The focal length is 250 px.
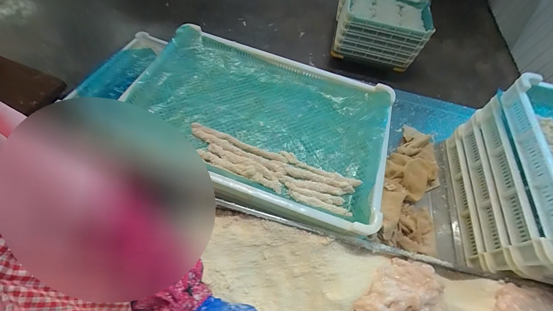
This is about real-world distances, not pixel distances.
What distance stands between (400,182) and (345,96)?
10.21 inches

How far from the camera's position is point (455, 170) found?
65.8 cm

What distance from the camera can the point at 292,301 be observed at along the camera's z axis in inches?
17.36

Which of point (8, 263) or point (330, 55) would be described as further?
point (330, 55)

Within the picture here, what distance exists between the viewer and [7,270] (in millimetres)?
173

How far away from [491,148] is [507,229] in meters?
0.183

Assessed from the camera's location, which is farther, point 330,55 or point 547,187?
point 330,55

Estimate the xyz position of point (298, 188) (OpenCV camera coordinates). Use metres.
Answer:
(0.045, 0.069, 0.512)

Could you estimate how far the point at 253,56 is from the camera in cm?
68.8

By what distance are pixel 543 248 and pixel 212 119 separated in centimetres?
66.5

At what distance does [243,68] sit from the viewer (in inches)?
26.92

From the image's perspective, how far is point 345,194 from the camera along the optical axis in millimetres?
522

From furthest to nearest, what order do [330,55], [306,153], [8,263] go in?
1. [330,55]
2. [306,153]
3. [8,263]

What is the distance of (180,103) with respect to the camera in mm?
610

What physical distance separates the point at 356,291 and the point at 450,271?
0.209 meters

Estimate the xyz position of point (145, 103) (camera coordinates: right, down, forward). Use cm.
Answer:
(-31.4, -12.4, 59.3)

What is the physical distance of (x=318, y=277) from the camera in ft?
1.475

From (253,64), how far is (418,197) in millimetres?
543

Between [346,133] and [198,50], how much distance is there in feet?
1.500

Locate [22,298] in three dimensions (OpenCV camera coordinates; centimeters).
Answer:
(-18.0, 10.2, 17.6)

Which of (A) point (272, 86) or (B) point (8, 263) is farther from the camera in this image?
(A) point (272, 86)

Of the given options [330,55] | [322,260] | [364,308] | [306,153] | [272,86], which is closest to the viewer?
[364,308]

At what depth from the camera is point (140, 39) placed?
4.668ft
